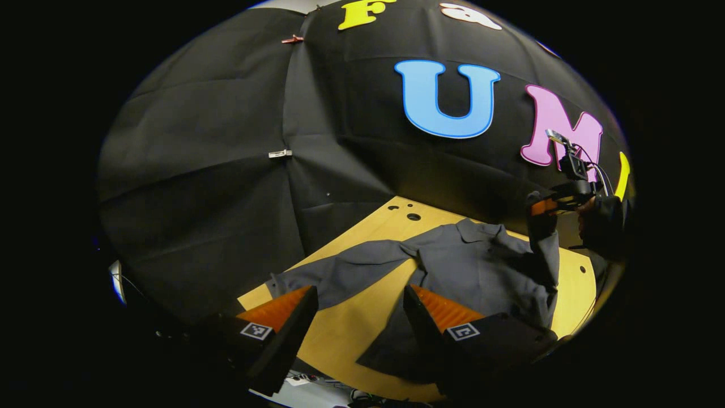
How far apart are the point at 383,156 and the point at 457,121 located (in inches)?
13.16

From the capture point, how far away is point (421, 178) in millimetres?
668

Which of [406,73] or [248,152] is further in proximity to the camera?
[248,152]

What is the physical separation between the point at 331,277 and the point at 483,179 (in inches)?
22.58

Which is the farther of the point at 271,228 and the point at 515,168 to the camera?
the point at 271,228

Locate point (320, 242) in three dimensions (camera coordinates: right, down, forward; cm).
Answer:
(-21.3, 20.3, 90.1)

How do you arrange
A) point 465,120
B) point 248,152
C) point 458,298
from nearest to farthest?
1. point 458,298
2. point 465,120
3. point 248,152

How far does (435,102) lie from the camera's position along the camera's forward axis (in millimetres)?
445

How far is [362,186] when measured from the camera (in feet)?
2.698

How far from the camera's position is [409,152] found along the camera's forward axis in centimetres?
62.0

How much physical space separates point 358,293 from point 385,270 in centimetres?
10.3

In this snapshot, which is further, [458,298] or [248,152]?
[248,152]

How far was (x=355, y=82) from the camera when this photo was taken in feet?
1.785

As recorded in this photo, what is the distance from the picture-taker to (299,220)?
2.677 feet

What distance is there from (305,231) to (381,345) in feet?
2.322

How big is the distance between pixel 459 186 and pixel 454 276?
37.4cm

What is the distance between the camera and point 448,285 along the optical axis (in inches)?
13.89

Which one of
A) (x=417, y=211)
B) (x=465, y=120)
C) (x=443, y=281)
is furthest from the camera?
(x=417, y=211)

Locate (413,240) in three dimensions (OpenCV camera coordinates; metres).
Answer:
(0.158, 0.113, 0.532)

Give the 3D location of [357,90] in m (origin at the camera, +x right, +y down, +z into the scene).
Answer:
(-0.017, -0.516, 0.562)

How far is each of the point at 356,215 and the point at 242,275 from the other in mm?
660

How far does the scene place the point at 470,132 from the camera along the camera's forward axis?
0.437 meters

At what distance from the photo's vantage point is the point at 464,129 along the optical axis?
1.453 ft
